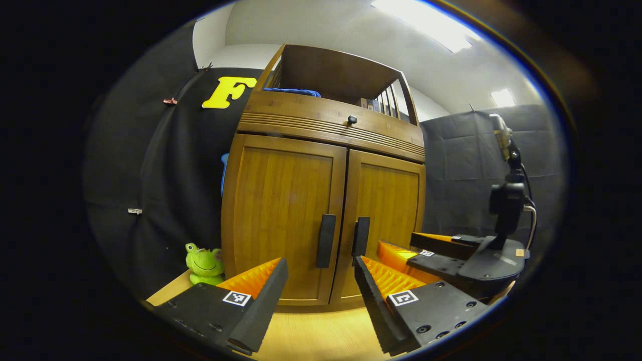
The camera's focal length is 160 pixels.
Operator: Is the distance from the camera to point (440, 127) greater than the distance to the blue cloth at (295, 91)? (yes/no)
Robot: Yes.
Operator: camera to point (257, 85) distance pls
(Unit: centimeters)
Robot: It's about 37.1 centimeters away.
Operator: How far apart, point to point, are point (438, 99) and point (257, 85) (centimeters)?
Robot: About 278.6 centimeters.
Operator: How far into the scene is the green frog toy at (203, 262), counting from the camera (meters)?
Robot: 0.343 meters or so.
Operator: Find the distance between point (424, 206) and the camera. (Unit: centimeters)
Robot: Maybe 43.0 centimeters.
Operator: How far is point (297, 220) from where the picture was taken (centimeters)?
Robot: Approximately 35.3 centimeters.
